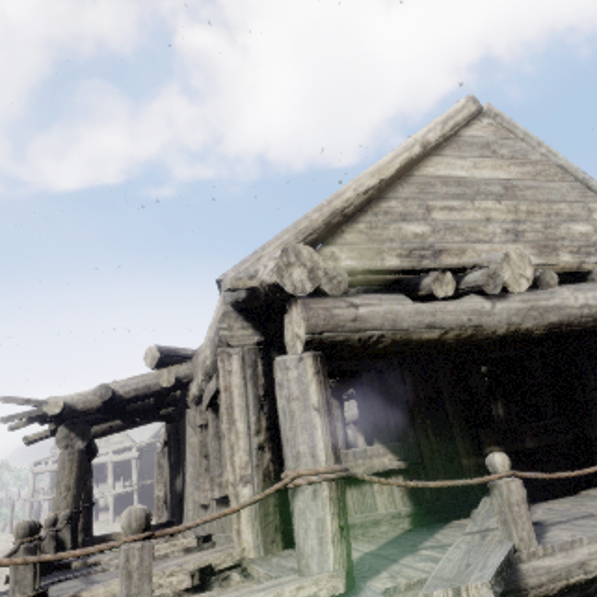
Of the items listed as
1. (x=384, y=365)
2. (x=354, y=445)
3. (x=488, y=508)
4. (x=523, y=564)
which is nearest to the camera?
(x=523, y=564)

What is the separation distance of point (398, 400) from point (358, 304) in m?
2.61

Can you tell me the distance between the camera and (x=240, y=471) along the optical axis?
613 centimetres

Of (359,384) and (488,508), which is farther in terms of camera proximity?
(359,384)

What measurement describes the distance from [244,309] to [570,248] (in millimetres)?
5545

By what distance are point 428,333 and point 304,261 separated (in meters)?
1.26

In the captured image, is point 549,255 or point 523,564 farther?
point 549,255

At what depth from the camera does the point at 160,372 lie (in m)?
10.9

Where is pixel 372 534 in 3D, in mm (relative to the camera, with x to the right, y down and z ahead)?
(834, 2614, 6384)

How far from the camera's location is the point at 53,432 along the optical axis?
13704 mm

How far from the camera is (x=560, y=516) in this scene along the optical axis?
5563mm

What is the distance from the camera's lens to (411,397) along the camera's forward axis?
729 cm

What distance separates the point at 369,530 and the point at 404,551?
122 centimetres

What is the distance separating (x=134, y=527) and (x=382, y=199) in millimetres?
5906

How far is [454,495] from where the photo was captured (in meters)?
6.82

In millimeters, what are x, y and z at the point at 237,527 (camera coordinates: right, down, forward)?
(-597, 2311, 5961)

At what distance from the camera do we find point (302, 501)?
4.30 meters

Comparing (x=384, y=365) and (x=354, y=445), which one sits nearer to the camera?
(x=384, y=365)

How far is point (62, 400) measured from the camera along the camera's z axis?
10.3m

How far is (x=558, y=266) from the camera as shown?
19.8ft

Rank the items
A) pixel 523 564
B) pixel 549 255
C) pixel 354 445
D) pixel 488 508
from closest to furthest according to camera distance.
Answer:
pixel 523 564
pixel 488 508
pixel 549 255
pixel 354 445

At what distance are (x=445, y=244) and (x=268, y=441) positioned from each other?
4.05 meters

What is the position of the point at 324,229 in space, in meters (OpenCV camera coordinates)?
(0.38, -0.90, 8.03)
